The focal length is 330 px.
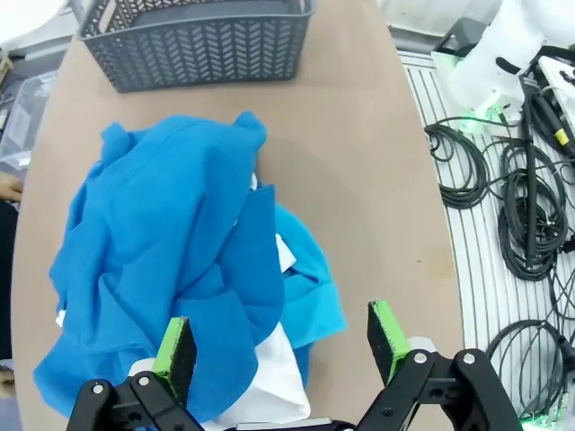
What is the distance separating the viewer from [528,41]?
0.413 m

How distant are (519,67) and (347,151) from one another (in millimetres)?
432

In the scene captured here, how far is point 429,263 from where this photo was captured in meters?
0.377

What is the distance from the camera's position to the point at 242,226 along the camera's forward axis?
234mm

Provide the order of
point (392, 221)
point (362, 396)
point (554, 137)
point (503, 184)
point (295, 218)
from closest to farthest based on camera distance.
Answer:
point (295, 218) → point (362, 396) → point (392, 221) → point (503, 184) → point (554, 137)

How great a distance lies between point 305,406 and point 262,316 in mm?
82

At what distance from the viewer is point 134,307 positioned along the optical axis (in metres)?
0.169

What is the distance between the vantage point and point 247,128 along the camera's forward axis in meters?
0.273

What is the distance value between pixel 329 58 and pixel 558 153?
0.685 m

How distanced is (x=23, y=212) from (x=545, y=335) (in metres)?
0.960

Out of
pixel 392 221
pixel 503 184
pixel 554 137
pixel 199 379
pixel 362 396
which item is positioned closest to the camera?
pixel 199 379

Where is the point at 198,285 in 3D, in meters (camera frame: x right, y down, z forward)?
(-0.054, 0.041, 0.187)

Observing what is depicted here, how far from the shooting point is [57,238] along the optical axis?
0.350 meters

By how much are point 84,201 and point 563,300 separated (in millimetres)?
847

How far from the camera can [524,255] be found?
525mm

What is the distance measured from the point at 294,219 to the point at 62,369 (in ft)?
0.826

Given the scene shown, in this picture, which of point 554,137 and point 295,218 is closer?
point 295,218

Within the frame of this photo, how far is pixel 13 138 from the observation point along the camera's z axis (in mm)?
1237

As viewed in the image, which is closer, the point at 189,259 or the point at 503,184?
the point at 189,259

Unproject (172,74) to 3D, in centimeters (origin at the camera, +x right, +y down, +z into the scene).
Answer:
(-16.0, -19.6, 39.9)

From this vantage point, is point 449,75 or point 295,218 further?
point 449,75

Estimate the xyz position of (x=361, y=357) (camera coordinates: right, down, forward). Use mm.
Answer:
(83, 159, 338)

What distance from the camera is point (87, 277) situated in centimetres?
18.5
